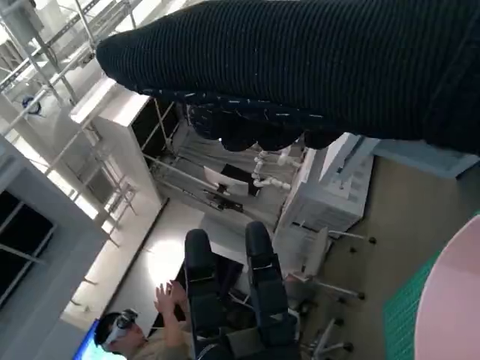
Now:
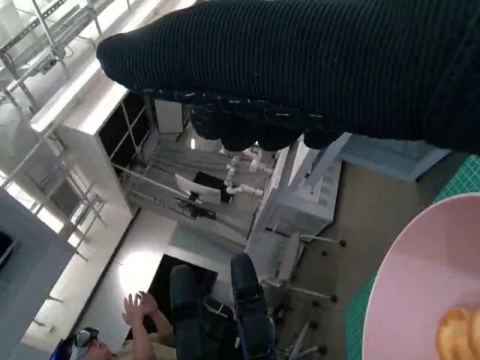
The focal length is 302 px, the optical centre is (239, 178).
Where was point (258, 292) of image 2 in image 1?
moved
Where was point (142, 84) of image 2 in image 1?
on the gripper
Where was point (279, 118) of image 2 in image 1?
on the gripper
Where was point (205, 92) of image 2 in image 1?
on the gripper
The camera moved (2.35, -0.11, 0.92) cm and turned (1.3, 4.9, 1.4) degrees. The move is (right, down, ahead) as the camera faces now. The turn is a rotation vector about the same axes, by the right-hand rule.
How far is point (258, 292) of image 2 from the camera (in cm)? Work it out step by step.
Match in image 1: it moved, so can't triangulate
Depth by eye ~ 13.3 cm
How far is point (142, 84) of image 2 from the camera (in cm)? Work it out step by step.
Match in image 1: it moves with the camera, so can't triangulate
Depth by eye ~ 7.8 cm
